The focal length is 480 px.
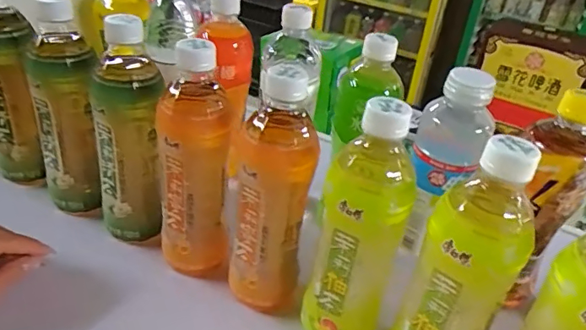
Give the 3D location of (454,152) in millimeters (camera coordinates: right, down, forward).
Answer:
(151, -11, 445)

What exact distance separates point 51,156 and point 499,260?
1.375 ft

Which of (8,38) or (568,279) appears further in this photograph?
(8,38)

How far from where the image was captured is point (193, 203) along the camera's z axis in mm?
415

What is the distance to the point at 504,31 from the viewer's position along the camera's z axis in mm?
1442

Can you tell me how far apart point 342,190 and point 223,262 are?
0.186m

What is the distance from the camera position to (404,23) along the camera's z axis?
9.009 feet

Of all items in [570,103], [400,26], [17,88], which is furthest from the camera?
[400,26]

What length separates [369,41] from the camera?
442mm

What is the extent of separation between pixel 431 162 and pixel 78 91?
0.331 metres

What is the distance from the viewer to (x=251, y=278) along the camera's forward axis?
0.411 metres

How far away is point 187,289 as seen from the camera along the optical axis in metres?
0.439

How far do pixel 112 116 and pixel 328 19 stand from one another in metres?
2.515

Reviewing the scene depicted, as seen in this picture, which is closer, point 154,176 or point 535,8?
point 154,176

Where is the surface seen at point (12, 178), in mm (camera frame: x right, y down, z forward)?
(-316, 16, 537)

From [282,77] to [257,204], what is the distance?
0.101 metres

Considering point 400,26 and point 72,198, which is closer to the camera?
point 72,198

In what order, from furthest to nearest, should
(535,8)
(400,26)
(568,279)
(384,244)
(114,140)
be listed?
1. (400,26)
2. (535,8)
3. (114,140)
4. (384,244)
5. (568,279)

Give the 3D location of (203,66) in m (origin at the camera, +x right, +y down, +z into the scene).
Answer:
(-0.070, -0.076, 0.371)

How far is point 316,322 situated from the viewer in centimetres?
38.8

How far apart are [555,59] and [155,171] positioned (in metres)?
1.231

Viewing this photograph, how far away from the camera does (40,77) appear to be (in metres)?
0.423

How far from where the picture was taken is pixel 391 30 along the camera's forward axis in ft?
9.082
